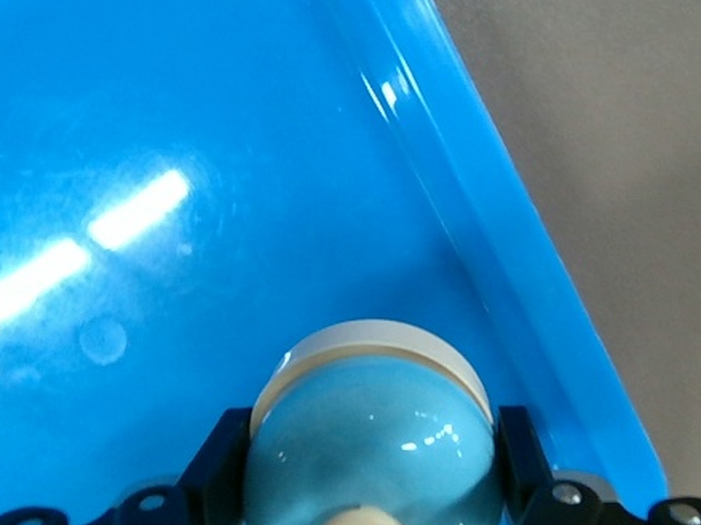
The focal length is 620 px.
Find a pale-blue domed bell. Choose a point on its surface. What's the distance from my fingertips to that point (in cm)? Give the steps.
Where the fingertips would meet: at (375, 433), depth ~ 16.4 cm
Pale-blue domed bell: at (372, 463), depth ~ 12.0 cm
Ahead = object depth - fingertip depth = 12.0 - 16.4 = -4.4 cm
Right of the fingertips ~ 0.2 cm
Down from the fingertips ~ -1.0 cm
Distance = sqrt(ahead**2 + right**2 + down**2) = sqrt((-4.4)**2 + 0.2**2 + (-1.0)**2) = 4.5 cm
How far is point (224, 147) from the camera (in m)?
0.184
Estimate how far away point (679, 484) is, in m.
0.202
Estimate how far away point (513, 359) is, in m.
0.192
